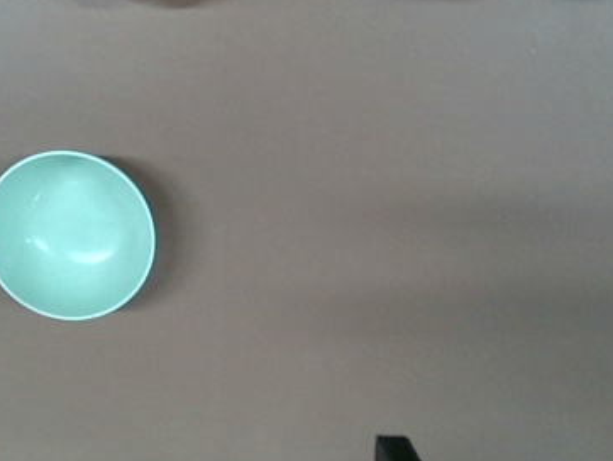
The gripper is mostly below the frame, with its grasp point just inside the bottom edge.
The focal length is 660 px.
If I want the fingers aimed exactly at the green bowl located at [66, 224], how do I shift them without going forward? 12.4 cm to the left and 0.3 cm up.
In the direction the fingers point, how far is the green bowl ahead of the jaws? 39.2 cm.
